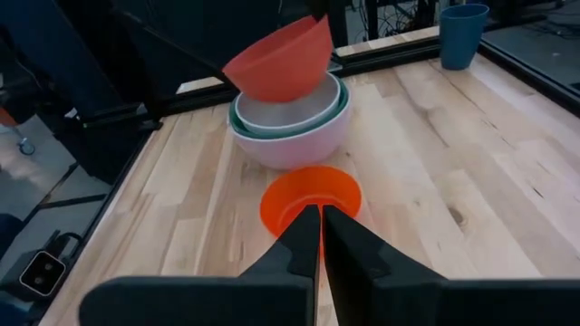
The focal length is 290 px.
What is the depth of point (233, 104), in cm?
43.7
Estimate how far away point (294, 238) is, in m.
0.075
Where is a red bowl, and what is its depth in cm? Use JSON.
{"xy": [282, 58], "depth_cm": 32.7}
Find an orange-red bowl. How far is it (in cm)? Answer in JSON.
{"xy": [310, 194], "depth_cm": 40.1}
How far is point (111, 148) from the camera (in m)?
1.898
